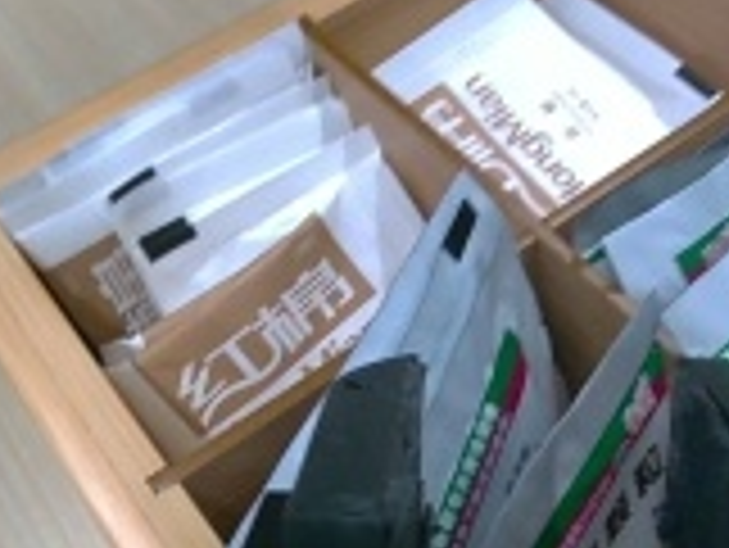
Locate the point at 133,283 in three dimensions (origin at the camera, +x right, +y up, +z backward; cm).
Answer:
(-4.3, -0.2, -19.1)

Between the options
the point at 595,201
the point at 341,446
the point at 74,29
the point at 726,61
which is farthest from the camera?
the point at 74,29

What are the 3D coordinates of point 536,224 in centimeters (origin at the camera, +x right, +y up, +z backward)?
(2.8, 0.8, -15.9)

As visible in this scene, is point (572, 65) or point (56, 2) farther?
point (56, 2)

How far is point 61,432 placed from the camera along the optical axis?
0.487 ft

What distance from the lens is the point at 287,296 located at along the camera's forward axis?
0.184m

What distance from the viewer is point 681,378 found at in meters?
0.094

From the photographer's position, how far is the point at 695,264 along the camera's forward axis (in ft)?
0.488

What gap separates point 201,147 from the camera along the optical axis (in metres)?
0.188

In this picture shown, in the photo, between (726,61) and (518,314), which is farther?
(726,61)

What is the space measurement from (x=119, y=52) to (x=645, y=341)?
23.3 centimetres

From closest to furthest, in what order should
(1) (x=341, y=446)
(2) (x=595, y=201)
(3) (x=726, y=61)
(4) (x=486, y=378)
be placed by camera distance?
(1) (x=341, y=446), (4) (x=486, y=378), (2) (x=595, y=201), (3) (x=726, y=61)

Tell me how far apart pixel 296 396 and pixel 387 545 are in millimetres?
76

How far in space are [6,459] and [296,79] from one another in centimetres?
11.5

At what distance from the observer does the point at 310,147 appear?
196 millimetres

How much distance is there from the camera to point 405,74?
211mm

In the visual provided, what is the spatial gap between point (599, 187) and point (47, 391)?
0.303 feet

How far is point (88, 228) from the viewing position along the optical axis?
18.3 cm

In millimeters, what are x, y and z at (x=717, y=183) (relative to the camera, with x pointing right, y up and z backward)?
(55, 14, -151)

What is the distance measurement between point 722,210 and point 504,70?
0.241 ft

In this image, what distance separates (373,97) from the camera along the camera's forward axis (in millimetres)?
183

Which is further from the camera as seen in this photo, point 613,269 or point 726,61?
point 726,61

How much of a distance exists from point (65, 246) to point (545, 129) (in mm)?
96
